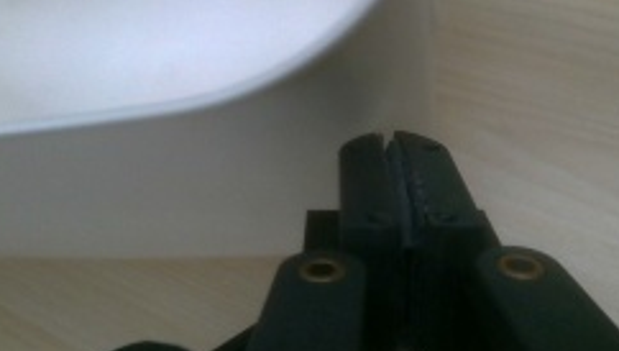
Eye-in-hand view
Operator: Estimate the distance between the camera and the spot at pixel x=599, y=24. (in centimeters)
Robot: 21.8cm
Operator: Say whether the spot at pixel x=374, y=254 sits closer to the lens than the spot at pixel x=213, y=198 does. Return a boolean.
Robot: true
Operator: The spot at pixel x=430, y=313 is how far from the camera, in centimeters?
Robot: 7.8cm
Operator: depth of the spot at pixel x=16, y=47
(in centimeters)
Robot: 29.0cm
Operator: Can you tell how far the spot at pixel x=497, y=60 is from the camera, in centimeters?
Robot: 22.5cm
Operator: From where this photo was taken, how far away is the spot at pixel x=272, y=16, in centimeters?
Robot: 25.8cm
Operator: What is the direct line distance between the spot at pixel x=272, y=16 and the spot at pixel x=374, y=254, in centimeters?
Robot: 20.1cm
